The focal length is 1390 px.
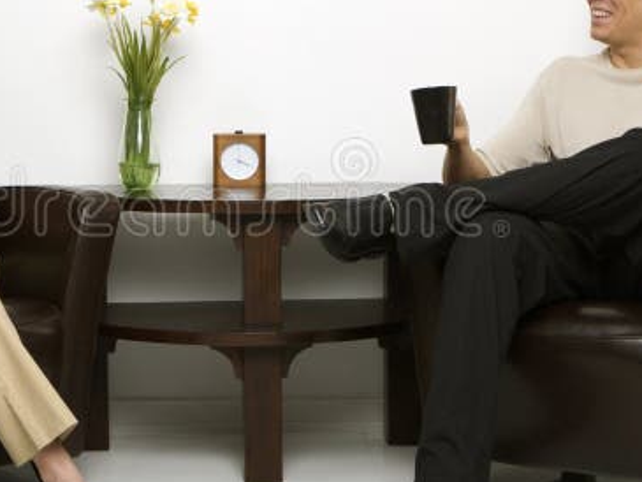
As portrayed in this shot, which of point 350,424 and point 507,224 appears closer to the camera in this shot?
point 507,224

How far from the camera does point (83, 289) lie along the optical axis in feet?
9.49

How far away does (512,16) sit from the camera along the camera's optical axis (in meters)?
3.62

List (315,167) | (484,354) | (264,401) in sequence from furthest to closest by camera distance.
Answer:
(315,167) → (264,401) → (484,354)

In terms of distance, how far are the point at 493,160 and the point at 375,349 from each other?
2.62 ft

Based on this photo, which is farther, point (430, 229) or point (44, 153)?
point (44, 153)

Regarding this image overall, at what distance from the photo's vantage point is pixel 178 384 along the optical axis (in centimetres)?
369

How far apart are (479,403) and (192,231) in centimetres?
130

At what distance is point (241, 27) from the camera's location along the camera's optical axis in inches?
141

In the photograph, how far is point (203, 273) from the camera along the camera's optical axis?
3647 millimetres

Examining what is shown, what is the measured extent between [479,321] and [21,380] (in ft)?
2.85

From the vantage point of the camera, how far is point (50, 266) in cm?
293

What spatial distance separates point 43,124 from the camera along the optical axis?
11.7ft

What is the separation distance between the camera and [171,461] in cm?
326

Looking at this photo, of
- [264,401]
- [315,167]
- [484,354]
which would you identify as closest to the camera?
[484,354]

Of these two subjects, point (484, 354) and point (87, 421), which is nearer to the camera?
point (484, 354)

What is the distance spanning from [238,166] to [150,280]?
1.50ft

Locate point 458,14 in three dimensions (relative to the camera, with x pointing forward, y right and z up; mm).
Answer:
(3616, 356, 588)

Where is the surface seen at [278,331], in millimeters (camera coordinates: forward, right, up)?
(3049, -93, -198)

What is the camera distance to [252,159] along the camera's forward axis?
3383mm

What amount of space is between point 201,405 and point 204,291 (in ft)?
1.00

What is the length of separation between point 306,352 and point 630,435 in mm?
1282

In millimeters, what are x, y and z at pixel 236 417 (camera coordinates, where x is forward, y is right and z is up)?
(3692, -224, -468)
